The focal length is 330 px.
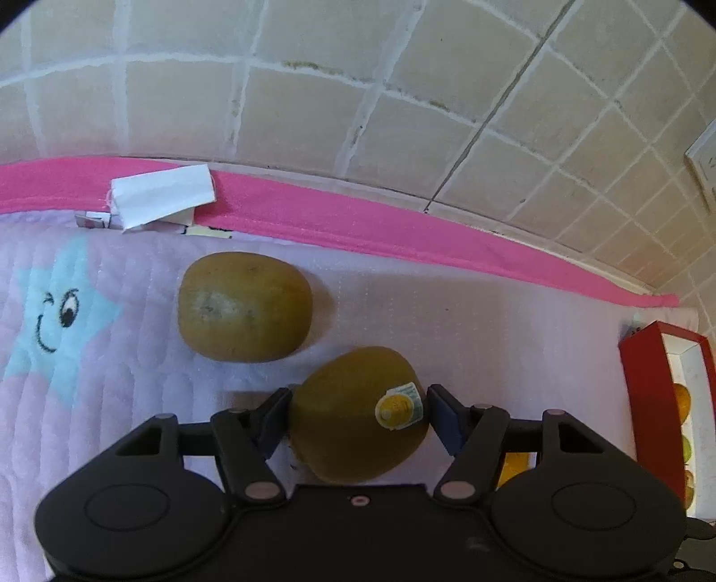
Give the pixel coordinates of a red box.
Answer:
[649,393]

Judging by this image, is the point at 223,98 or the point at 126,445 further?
the point at 223,98

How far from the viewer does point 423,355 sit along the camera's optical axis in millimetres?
204

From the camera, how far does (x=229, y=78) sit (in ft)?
0.46

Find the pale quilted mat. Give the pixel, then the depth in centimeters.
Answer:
(491, 340), 22.9 centimeters

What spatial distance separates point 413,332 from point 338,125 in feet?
0.45

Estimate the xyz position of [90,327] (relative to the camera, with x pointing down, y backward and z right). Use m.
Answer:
(0.008, -0.132, -0.141)

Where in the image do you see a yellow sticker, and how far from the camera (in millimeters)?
(397,409), 125 millimeters

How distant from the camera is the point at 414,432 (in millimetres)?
128

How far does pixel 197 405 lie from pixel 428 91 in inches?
8.41

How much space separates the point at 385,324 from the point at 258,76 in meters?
0.17

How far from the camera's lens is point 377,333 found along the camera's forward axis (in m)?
0.20

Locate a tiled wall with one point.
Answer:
(312, 90)

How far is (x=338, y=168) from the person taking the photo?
0.690 feet

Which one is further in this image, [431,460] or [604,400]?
[604,400]

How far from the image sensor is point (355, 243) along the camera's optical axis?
21.6 centimetres

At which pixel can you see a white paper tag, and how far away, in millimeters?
(160, 197), 156 millimeters

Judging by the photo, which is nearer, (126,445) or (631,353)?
(126,445)

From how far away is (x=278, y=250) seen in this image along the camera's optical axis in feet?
0.64

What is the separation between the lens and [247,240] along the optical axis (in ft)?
0.63

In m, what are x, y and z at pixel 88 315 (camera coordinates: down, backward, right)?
(0.001, -0.134, -0.143)

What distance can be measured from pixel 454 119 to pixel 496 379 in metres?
0.18
